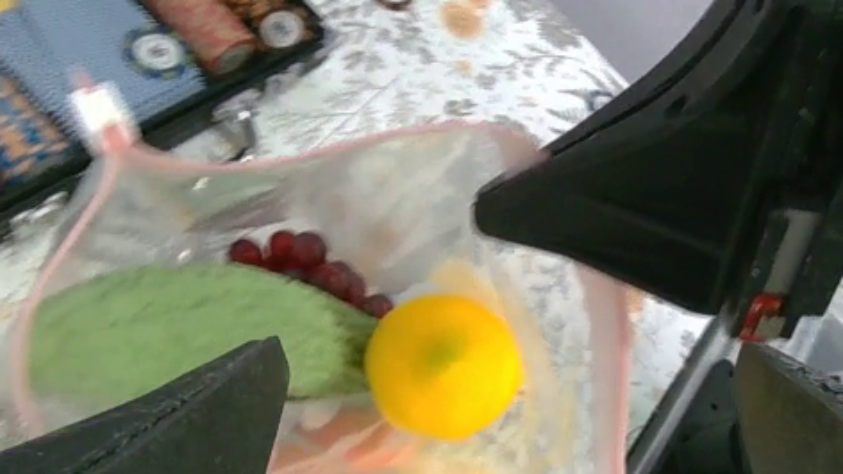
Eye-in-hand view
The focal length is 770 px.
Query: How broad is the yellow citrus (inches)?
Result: 2.6 in
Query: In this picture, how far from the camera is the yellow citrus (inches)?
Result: 12.4 in
